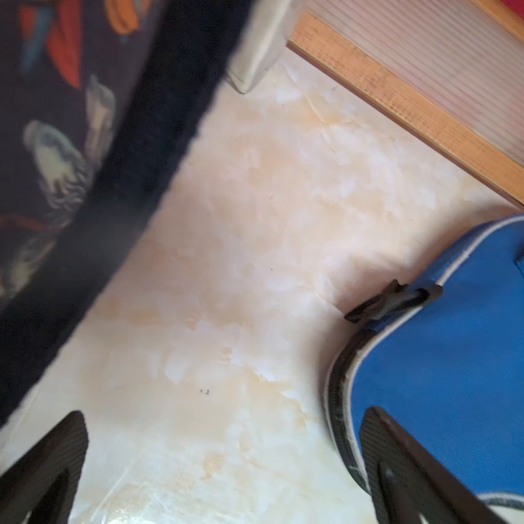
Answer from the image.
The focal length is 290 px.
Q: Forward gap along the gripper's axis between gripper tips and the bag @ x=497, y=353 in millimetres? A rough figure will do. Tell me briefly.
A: Approx. 77 mm.
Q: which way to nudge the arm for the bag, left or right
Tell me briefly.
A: Easy: right.
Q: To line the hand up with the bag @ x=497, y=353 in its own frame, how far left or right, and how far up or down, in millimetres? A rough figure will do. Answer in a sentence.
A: It's 176 mm right and 47 mm down.
